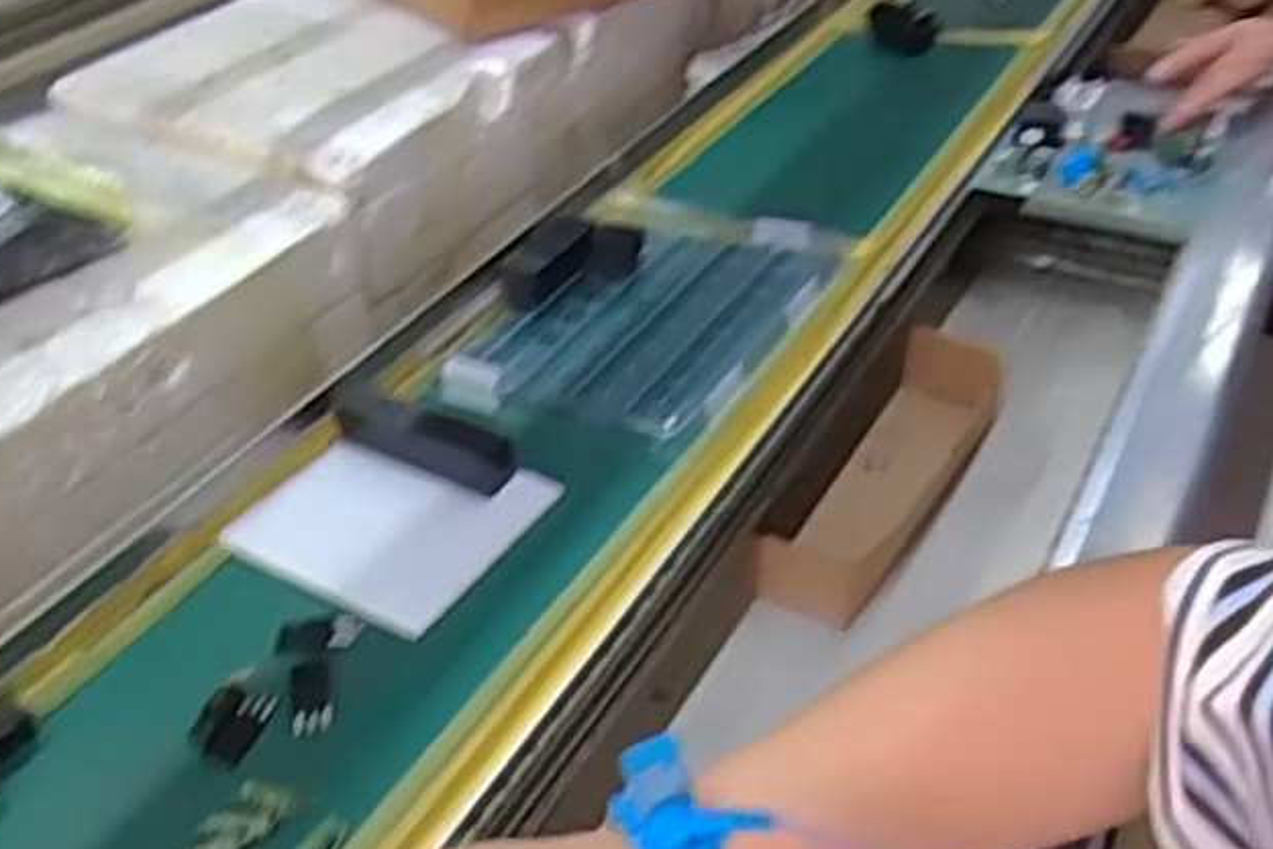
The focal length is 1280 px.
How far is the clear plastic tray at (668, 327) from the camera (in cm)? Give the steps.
Opposite edges: (437, 399), (850, 243)
Actual size ≈ 25.1 cm
Size in pixels = √((850 − 437)² + (399 − 243)²) = 441 px
Distance = focal length × actual size ÷ size in pixels = 1280 × 25.1 ÷ 441 = 72.9 cm
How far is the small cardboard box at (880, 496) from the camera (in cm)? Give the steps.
Opposite edges: (980, 344), (784, 610)
Actual size ≈ 19.3 cm
Size in pixels = √((980 − 784)² + (610 − 344)²) = 330 px
Distance = focal length × actual size ÷ size in pixels = 1280 × 19.3 ÷ 330 = 74.9 cm
